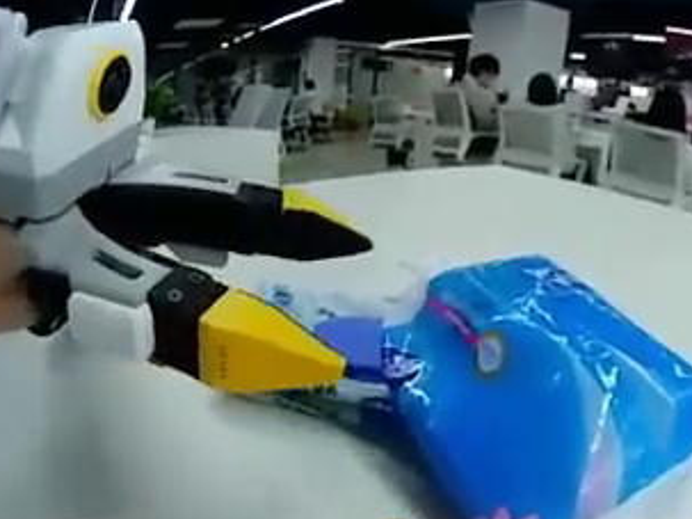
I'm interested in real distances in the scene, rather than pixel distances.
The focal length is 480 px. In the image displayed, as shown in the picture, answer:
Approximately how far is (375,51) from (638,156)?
3.961 meters

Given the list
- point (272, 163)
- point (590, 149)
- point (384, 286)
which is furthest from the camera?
point (590, 149)

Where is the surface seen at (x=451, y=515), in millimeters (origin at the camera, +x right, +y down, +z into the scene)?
(38, 106, 179)

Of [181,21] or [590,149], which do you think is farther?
[181,21]

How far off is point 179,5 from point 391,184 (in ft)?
18.763

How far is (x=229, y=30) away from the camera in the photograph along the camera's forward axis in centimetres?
558.0

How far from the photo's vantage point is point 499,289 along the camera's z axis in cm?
19.4

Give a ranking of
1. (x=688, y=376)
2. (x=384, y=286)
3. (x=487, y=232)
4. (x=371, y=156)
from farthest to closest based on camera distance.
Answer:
(x=371, y=156) → (x=487, y=232) → (x=384, y=286) → (x=688, y=376)

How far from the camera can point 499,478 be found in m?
0.141

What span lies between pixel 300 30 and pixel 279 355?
6180 millimetres

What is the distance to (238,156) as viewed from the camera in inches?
86.98

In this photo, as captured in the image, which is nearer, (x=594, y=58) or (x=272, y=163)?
(x=272, y=163)

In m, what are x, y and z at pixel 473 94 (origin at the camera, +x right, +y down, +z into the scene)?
(0.860, -1.216, 3.343)

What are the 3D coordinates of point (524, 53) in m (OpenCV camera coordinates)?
(1.829, -2.391, 4.932)

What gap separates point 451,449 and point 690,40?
3.516 meters

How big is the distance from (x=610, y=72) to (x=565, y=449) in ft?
12.458

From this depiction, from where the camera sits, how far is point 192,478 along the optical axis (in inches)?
8.32

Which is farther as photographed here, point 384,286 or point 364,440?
point 384,286

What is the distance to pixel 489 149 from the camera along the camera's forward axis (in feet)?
11.151

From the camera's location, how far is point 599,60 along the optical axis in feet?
10.424

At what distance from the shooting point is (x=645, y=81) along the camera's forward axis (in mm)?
2827

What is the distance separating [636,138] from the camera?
2.222m

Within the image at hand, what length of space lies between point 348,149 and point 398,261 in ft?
16.564
